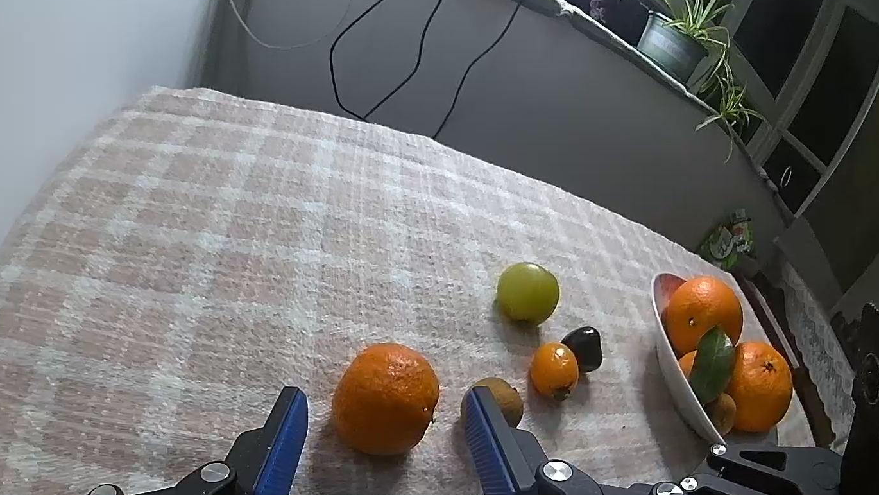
From the camera's view, which of left or right makes the statement 'the dark fruit at (584, 341) lies to the ___ of the small orange fruit at (385, 399)' untrue?
Answer:
left
If this photo were mirrored horizontally, which would appear on the right, the dark fruit at (584, 341) or the small orange fruit at (385, 399)?
Answer:
the small orange fruit
If the camera moved only as far as the small orange fruit at (385, 399) is away, would it still fall short of the dark fruit at (584, 341)?
Answer:
yes
